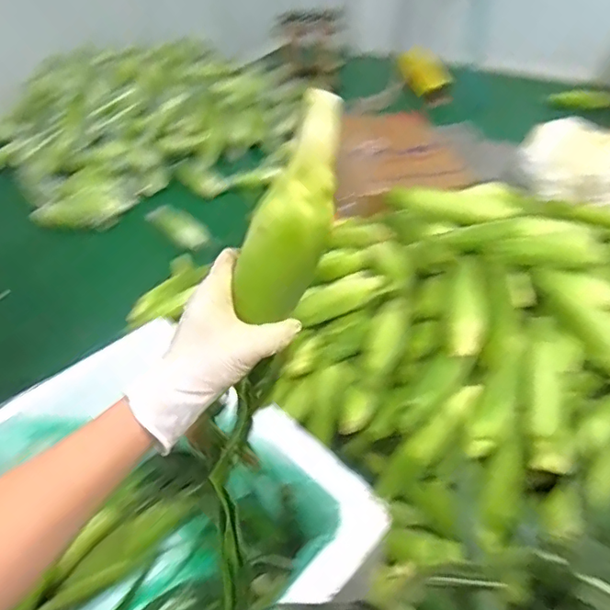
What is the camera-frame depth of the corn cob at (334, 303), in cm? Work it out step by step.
Edge pixels: (293, 314), (385, 281)
True size parallel to the image plane ~ 19.7 cm
Apparent size = sqrt((385 - 293)**2 + (314 - 281)**2) = 98 px
Focal length ~ 540 px
Distance from the camera = focal length * true size / apparent size = 540 * 19.7 / 98 = 108.6 cm
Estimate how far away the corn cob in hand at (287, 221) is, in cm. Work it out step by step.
Edge pixels: (341, 99), (251, 324)
True size parallel to the image plane ~ 17.7 cm
Apparent size = sqrt((341 - 251)**2 + (324 - 99)**2) = 242 px
Distance from the camera = focal length * true size / apparent size = 540 * 17.7 / 242 = 39.5 cm
